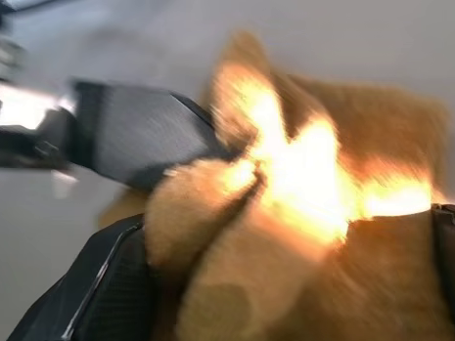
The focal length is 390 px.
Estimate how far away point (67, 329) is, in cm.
5.9
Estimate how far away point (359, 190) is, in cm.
9.5
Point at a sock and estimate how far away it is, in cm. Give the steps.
Pixel: (349, 194)
Edge pixels: (145, 236), (431, 219)
Size in the image = √((431 − 145)² + (236 − 219)²) = 287 px
Physical size ≈ 6.6 cm
Depth = focal length × physical size ÷ size in the image = 390 × 6.6 ÷ 287 = 9.0 cm
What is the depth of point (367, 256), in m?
0.09
